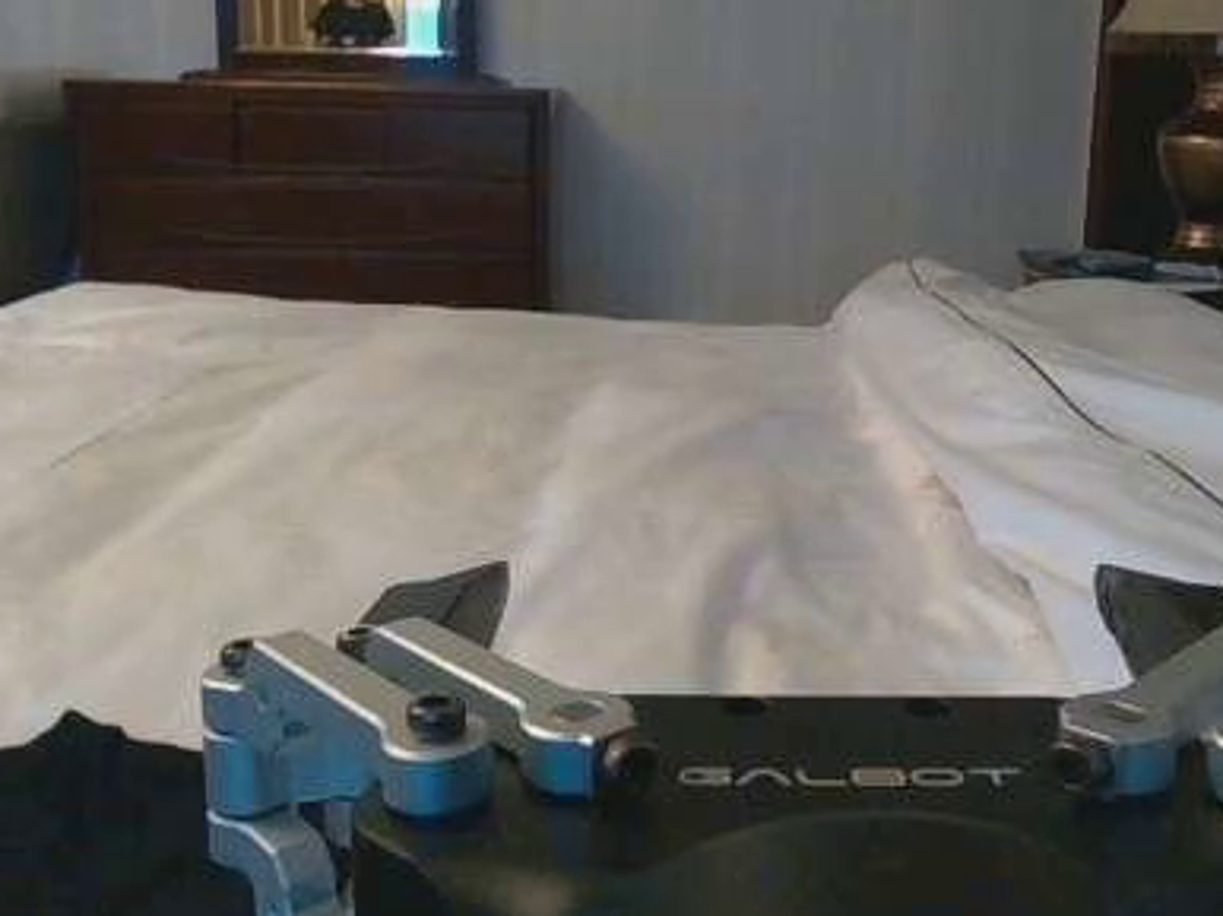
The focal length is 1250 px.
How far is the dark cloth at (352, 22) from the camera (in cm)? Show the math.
Real size ≈ 22.6 cm
Edge pixels: (312, 22), (394, 22)
Size in pixels = 394 − 312 = 82 px
Distance from the camera = focal length × real size ÷ size in pixels = 1250 × 22.6 ÷ 82 = 344.5 cm
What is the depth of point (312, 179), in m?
3.04
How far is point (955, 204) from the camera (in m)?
3.69
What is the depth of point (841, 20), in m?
3.56
